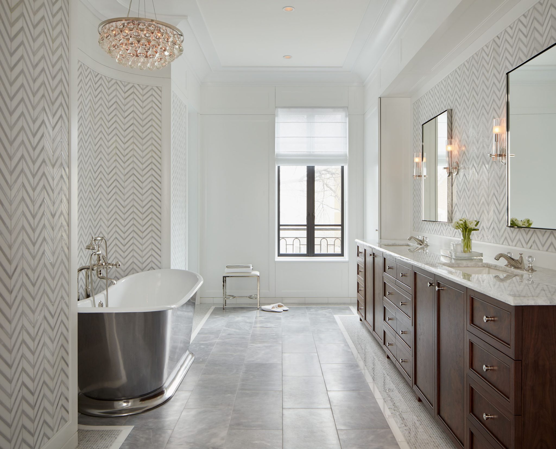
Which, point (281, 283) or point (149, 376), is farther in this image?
point (281, 283)

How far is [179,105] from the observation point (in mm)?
4301

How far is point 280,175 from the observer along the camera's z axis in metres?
5.48

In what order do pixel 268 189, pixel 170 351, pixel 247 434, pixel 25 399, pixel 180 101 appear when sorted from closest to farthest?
pixel 25 399 → pixel 247 434 → pixel 170 351 → pixel 180 101 → pixel 268 189

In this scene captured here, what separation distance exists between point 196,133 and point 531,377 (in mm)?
4531

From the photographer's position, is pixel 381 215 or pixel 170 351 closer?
pixel 170 351

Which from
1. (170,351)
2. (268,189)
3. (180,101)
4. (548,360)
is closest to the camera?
(548,360)

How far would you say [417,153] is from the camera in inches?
167

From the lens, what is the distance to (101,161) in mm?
3705

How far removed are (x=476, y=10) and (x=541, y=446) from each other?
7.80 ft

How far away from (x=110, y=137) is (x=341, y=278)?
327cm

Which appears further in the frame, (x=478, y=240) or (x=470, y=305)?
(x=478, y=240)

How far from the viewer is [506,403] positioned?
148 centimetres

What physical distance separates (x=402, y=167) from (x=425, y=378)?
276 centimetres

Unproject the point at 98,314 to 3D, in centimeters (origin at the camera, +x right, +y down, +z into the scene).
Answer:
(-102, 51, 229)

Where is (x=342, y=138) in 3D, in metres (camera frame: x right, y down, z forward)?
(0.85, -1.14, 5.34)

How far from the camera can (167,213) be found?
12.8ft

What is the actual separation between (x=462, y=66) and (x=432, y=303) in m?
2.00

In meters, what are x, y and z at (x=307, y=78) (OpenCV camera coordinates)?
(0.37, -1.86, 5.15)

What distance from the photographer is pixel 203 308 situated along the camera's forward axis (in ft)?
16.8

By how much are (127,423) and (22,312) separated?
960 millimetres

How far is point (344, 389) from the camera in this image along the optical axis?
2.74 meters

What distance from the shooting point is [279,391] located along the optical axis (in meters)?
2.73
